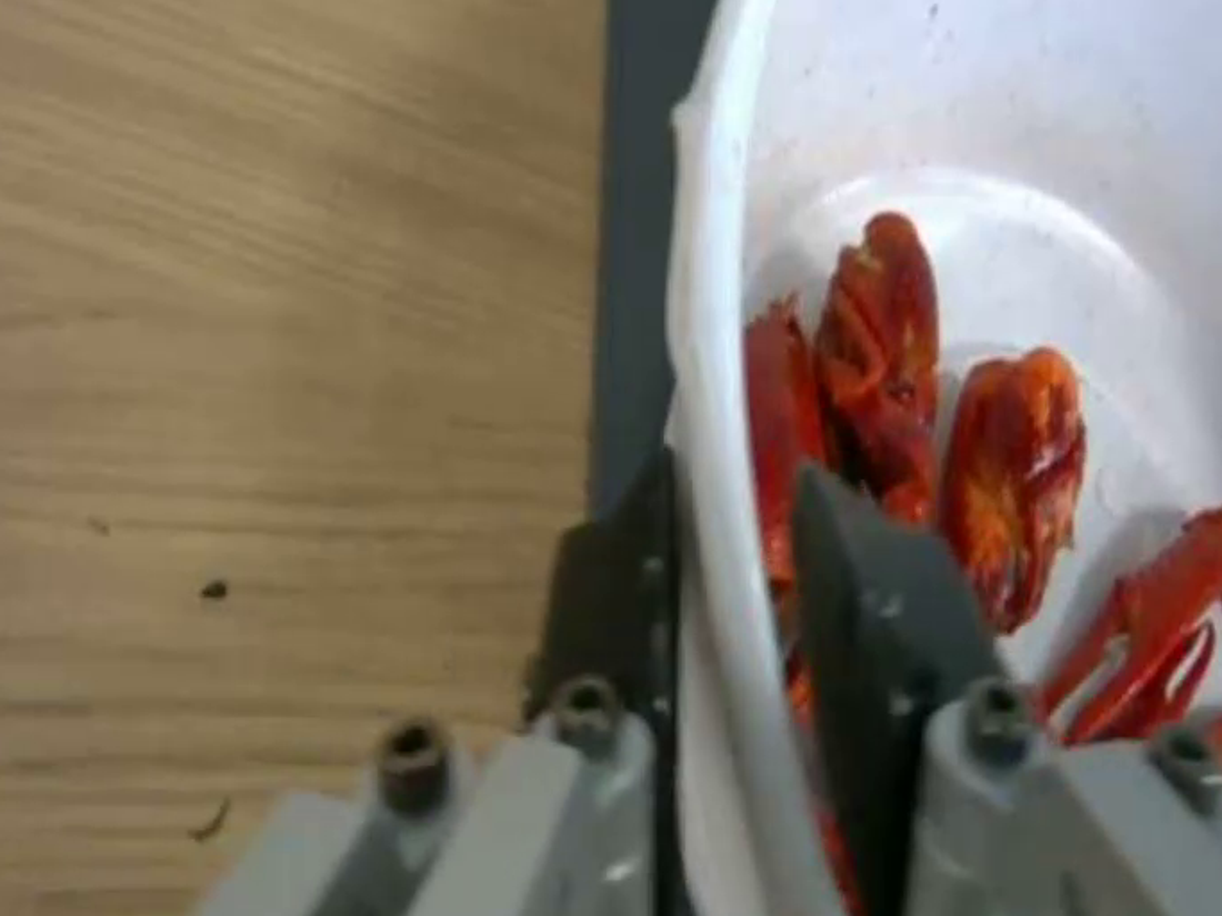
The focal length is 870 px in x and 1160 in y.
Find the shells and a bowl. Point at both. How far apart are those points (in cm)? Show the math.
Shells: at (1017, 478), depth: about 17.4 cm
Bowl: at (1167, 149), depth: about 18.9 cm
Difference across the image: about 6.8 cm
Depth difference = 18.9 - 17.4 = 1.5 cm
Distance = sqrt(difference across the image^2 + depth difference^2) = sqrt(6.8^2 + 1.5^2) = 7.0 cm
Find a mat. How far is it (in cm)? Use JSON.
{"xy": [643, 149], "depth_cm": 20.1}
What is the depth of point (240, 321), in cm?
16.3
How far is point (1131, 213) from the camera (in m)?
0.197
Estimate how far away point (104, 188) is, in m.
0.161
